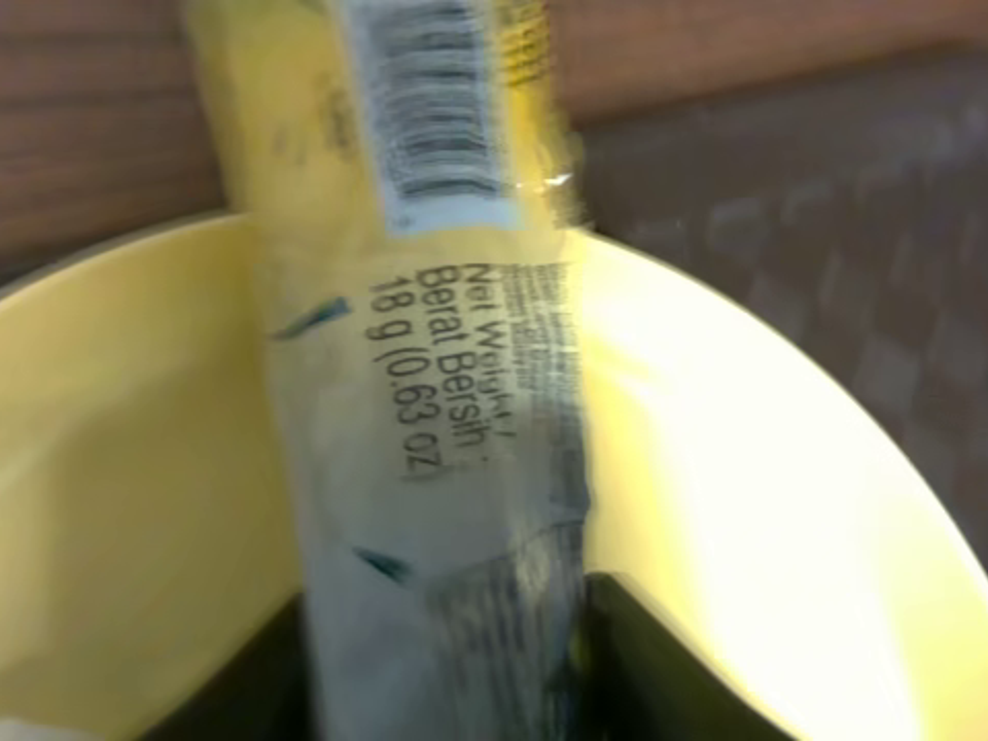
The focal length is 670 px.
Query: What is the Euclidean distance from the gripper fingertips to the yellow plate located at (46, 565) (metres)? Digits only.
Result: 0.058
